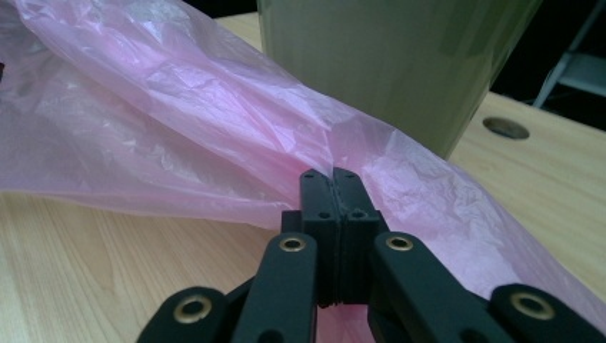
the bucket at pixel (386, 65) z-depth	173 mm
